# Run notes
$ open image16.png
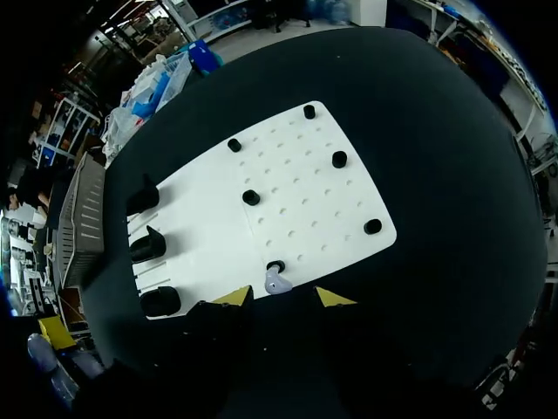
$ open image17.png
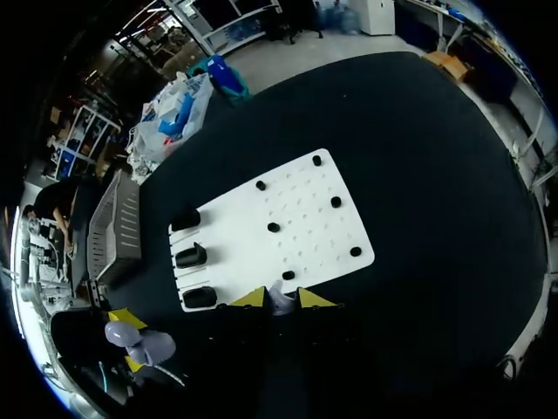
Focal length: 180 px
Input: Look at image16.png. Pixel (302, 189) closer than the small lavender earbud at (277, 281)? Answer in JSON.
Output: {"result": false}
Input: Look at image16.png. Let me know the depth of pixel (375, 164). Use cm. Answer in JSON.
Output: {"result_cm": 14.7}
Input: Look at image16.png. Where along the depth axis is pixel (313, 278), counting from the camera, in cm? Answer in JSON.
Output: {"result_cm": 13.9}
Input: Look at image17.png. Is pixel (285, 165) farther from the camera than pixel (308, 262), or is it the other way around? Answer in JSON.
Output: {"result": "pixel (285, 165)"}
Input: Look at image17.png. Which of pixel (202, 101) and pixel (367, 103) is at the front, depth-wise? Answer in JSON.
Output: {"result": "pixel (367, 103)"}
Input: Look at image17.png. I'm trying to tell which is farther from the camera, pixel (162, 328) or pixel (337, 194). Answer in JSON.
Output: {"result": "pixel (162, 328)"}
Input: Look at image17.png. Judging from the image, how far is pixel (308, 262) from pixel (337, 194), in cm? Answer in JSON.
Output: {"result_cm": 8.8}
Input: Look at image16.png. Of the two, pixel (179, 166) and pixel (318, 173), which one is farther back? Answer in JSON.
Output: {"result": "pixel (179, 166)"}
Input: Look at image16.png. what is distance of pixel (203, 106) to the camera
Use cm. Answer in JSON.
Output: {"result_cm": 21.3}
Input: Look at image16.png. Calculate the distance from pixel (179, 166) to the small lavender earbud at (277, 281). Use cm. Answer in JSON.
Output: {"result_cm": 18.5}
